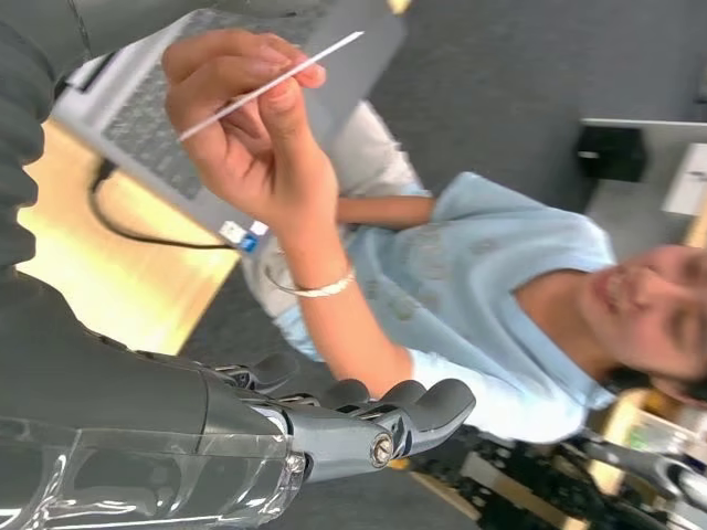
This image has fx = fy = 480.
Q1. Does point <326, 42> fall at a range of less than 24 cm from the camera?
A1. no

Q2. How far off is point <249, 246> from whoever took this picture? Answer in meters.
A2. 0.543 m

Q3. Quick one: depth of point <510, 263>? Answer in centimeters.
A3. 67.9 cm

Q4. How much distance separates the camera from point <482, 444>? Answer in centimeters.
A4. 190.8 cm

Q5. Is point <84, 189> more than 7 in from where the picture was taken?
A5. yes

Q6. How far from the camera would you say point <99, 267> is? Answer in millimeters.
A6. 446 mm

